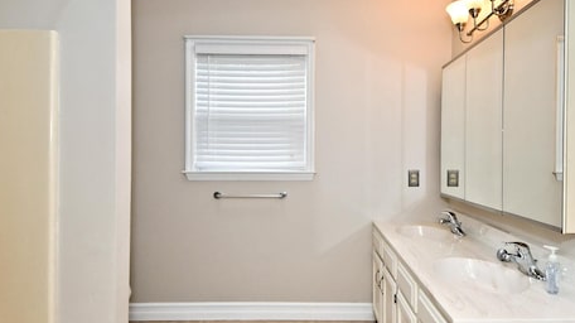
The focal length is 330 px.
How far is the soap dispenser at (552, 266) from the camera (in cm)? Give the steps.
Opposite edges: (551, 245), (553, 294)
Real size ≈ 19.2 cm
Size in pixels = √((553 − 551)² + (294 − 245)²) = 49 px
Depth = focal length × real size / size in pixels = 330 × 19.2 / 49 = 129.3 cm
